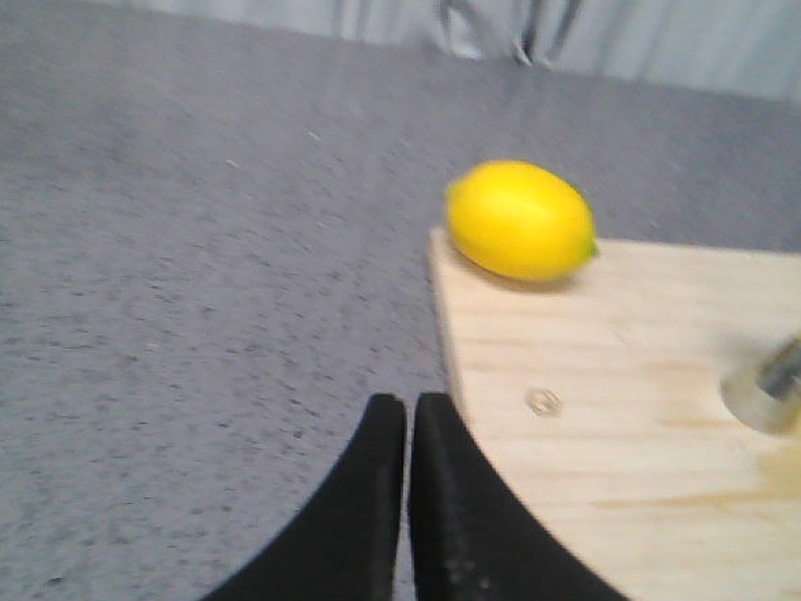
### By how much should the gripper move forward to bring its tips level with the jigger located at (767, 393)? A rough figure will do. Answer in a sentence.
Depth-wise, along the approach, the jigger located at (767, 393) lies in front of the fingers by 190 millimetres.

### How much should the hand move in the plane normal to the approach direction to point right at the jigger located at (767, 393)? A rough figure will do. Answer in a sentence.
Move the gripper 179 millimetres to the right and 112 millimetres down.

